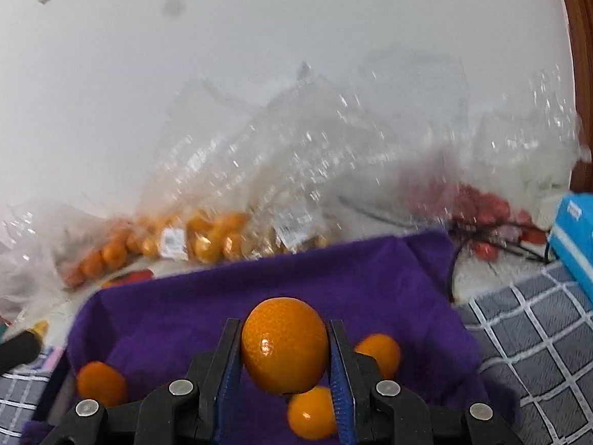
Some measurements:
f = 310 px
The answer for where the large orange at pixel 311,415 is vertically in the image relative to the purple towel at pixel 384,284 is down.
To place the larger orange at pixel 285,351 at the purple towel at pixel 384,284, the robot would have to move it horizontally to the right in the image.
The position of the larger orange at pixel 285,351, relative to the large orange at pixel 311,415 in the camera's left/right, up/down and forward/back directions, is 1.5 centimetres to the left, 6.1 centimetres up and 6.1 centimetres back.
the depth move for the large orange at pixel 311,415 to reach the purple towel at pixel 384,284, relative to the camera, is farther
